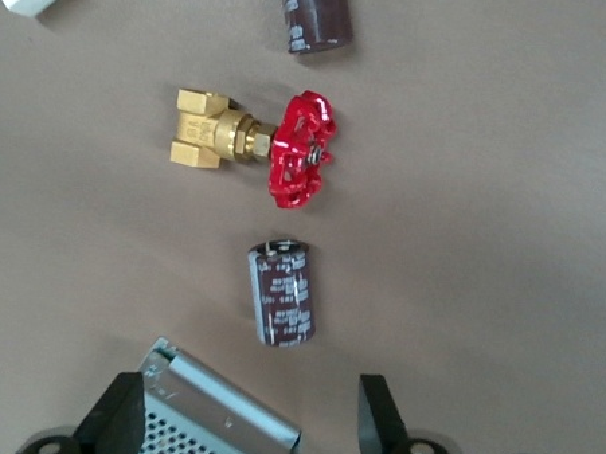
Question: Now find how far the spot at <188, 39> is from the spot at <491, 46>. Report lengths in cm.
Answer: 14.2cm

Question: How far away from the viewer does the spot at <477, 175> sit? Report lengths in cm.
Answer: 25.6cm

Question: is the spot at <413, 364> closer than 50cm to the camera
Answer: yes

